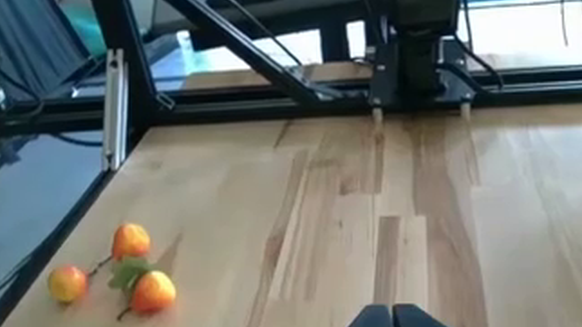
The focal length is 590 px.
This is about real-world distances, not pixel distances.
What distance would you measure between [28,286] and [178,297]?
151mm

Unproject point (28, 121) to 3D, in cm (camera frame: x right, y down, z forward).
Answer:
(-36.4, -5.5, 85.5)

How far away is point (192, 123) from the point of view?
79.7cm

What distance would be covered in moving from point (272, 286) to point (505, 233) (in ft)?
0.687

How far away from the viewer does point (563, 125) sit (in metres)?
0.650

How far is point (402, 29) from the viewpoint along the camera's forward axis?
0.677 metres

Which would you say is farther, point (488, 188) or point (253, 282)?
point (488, 188)

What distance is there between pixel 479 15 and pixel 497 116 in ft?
10.100

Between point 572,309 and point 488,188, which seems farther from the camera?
point 488,188

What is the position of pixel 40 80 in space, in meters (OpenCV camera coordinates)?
(-1.258, -0.410, 3.122)

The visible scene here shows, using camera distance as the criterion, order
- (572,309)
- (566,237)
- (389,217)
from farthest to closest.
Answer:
(389,217) → (566,237) → (572,309)

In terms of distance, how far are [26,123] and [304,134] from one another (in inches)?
16.03

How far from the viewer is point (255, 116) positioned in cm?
77.7

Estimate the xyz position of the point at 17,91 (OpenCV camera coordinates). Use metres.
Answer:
(-0.394, -0.102, 0.893)

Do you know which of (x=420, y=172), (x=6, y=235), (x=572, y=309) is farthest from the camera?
(x=6, y=235)

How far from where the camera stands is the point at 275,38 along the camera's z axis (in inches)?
37.69

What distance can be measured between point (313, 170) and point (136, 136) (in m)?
0.270

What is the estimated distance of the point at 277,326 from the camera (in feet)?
1.469

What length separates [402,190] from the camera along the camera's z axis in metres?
0.585

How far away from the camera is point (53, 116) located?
2.794 feet

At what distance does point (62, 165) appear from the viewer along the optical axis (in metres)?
2.669

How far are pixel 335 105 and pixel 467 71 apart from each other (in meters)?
0.174

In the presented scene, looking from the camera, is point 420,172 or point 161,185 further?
point 161,185
